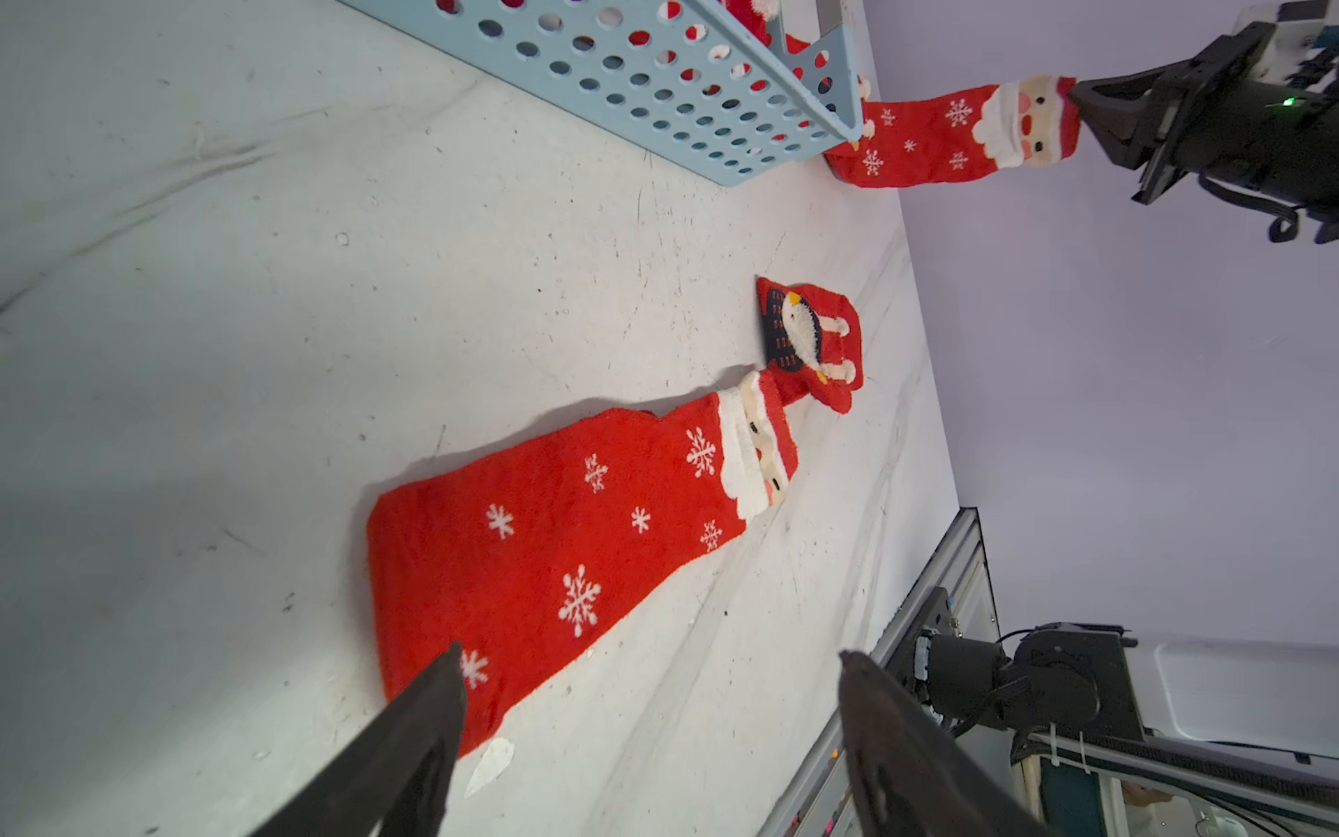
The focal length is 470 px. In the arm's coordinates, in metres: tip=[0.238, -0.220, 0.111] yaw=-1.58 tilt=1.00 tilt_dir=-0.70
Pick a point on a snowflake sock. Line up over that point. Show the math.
Snowflake sock: pixel (518, 550)
Going straight down, the gripper lands at: (475, 624)
Offset right in the image: about 0.015 m
Offset up in the image: about 0.022 m
Image right, in the arm's axes = (cos(yaw), sin(yaw)) = (cos(-1.58), sin(-1.58)) = (-0.009, -1.000)
Image up, in the arm's axes = (-sin(yaw), cos(yaw)) = (1.000, -0.009)
Move = offset right * image right + offset up * image up = 0.015 * (-0.009, -1.000) + 0.022 * (1.000, -0.009) = (0.022, -0.015) m
Goal = tip + move = (0.238, -0.220) + (0.022, -0.015) = (0.260, -0.235) m
Distance to move = sqrt(0.022^2 + (-0.015)^2) = 0.027 m
Lined up to begin with (within 0.02 m)? 0.027 >= 0.02, so no
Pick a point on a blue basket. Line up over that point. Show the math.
Blue basket: pixel (602, 56)
Going straight down, the gripper lands at: (475, 624)
Offset right in the image: about 0.016 m
Offset up in the image: about 0.198 m
Image right, in the arm's axes = (cos(yaw), sin(yaw)) = (cos(-1.58), sin(-1.58)) = (-0.009, -1.000)
Image up, in the arm's axes = (-sin(yaw), cos(yaw)) = (1.000, -0.009)
Move = offset right * image right + offset up * image up = 0.016 * (-0.009, -1.000) + 0.198 * (1.000, -0.009) = (0.198, -0.018) m
Goal = tip + move = (0.238, -0.220) + (0.198, -0.018) = (0.436, -0.238) m
Distance to move = sqrt(0.198^2 + (-0.018)^2) = 0.199 m
Lined up to begin with (within 0.02 m)? 0.199 >= 0.02, so no
